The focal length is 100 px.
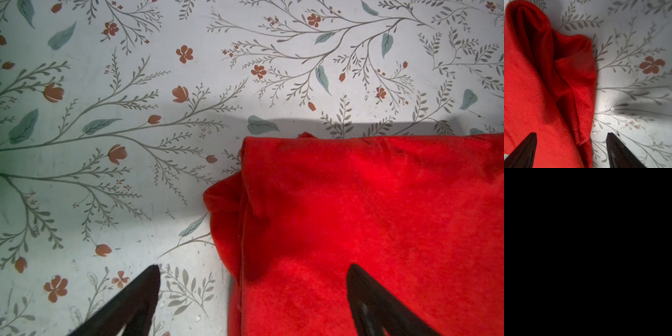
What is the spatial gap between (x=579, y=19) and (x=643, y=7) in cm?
4.9

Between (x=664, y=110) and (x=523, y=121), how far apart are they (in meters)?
0.159

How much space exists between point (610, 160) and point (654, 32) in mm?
102

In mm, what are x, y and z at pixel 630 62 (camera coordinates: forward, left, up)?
(92, -35, 17)

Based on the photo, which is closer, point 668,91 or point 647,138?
point 668,91

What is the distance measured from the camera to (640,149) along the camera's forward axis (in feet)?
0.394

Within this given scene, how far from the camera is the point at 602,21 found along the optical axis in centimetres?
8.7

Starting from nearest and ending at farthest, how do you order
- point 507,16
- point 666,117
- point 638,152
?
point 507,16 → point 666,117 → point 638,152

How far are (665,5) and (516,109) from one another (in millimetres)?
178

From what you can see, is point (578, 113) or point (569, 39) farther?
point (578, 113)

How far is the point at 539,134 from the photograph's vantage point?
12.4 centimetres

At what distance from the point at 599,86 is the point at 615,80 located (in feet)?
0.058

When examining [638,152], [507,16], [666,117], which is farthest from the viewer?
[638,152]

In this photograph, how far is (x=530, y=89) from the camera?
0.100 m

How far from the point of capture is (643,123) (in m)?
0.108

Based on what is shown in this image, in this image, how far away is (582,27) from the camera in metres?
0.093

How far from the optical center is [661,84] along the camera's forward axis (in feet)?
0.298

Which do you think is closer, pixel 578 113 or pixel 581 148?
pixel 578 113

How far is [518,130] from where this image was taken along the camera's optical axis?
5.77 inches

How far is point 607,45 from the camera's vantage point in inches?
3.65

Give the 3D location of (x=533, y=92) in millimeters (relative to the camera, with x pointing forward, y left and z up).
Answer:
(100, 59, -9)

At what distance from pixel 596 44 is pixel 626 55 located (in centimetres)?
2.7

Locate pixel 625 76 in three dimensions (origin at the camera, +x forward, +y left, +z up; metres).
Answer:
(0.097, -0.033, 0.007)
